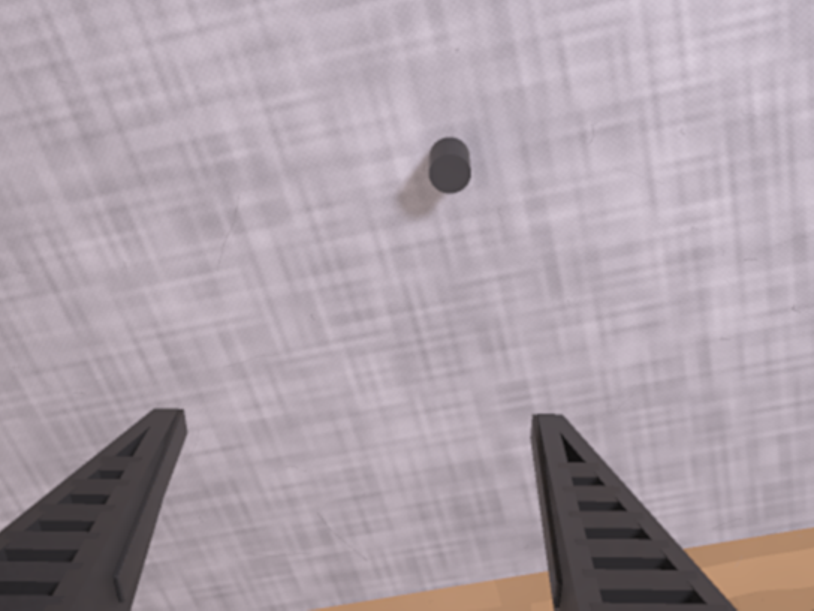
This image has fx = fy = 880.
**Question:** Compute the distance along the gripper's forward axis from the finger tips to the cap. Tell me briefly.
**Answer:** Around 7.9 in to go.

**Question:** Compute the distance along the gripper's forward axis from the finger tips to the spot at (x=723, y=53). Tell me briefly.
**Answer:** Around 8.7 in to go.

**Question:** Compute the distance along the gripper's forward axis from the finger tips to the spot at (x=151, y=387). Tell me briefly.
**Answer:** Around 8.5 in to go.

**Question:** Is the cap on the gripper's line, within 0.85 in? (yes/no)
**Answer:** No

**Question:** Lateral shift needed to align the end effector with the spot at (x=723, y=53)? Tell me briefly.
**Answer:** 4.6 in to the right.

